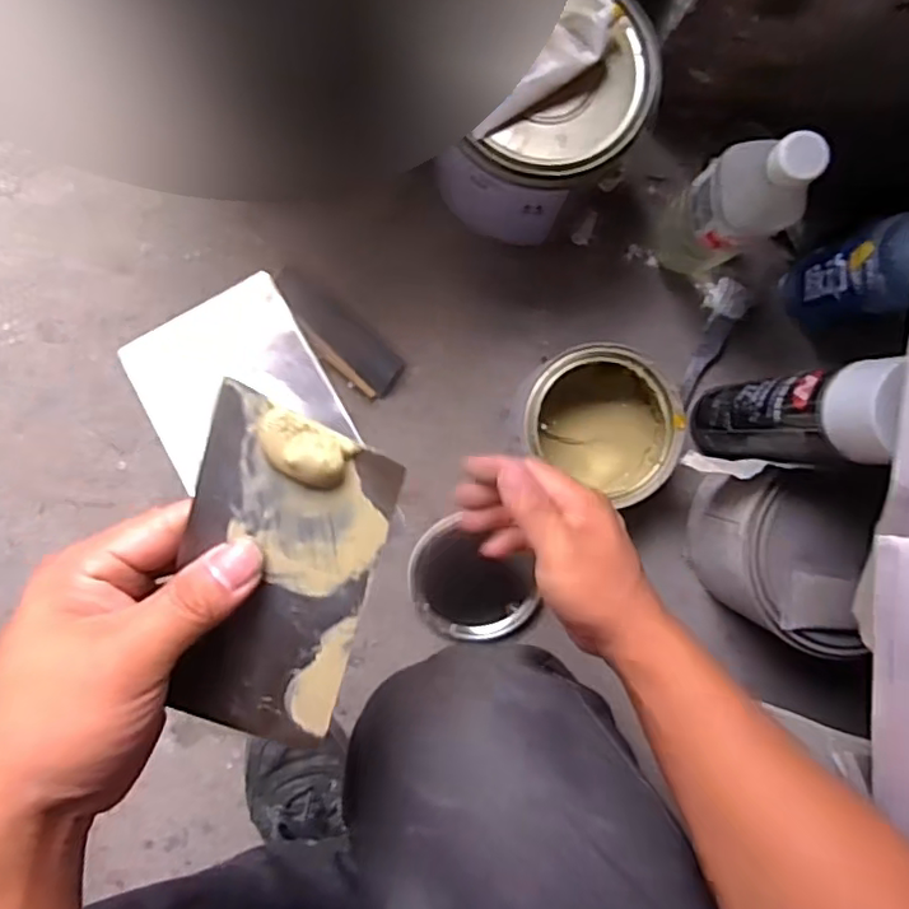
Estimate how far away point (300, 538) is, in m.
0.268
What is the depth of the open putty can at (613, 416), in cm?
62.5
